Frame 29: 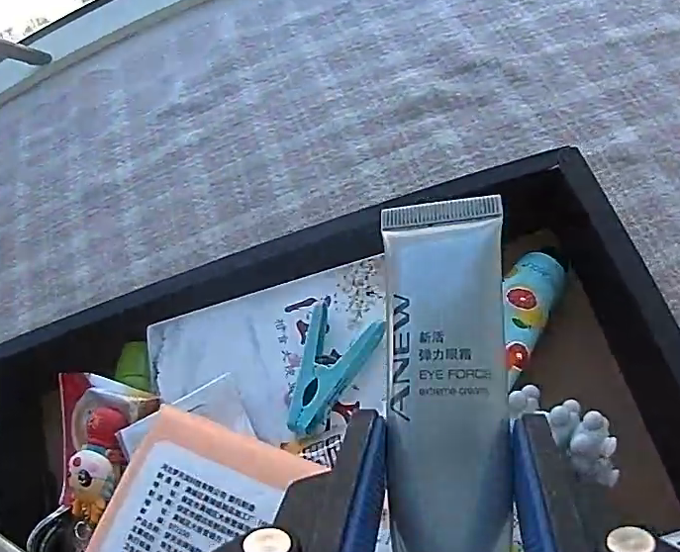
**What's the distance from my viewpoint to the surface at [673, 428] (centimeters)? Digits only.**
20.9

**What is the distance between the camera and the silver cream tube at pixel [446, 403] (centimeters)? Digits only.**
11.1

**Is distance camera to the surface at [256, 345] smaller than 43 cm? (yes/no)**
Yes

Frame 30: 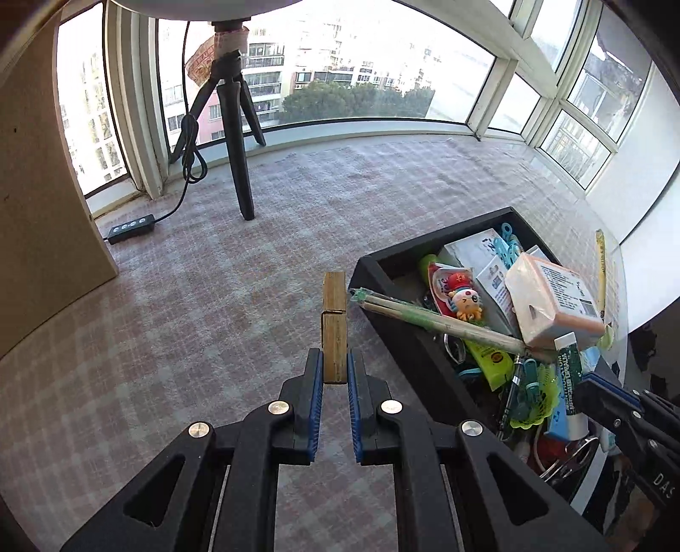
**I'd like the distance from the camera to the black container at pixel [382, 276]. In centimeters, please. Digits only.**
21.1

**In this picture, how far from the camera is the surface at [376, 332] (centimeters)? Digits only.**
23.5

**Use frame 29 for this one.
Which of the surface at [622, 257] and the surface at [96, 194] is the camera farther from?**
surface at [96, 194]

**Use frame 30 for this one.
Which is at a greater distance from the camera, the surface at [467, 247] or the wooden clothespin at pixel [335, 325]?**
surface at [467, 247]

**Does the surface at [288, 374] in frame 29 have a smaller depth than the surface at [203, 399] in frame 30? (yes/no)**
No

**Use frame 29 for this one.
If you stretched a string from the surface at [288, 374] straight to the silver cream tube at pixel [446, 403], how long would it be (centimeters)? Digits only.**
14.0

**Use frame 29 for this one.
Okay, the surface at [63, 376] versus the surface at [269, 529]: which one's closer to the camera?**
surface at [269, 529]

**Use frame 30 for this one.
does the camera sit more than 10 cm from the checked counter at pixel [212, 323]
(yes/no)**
Yes

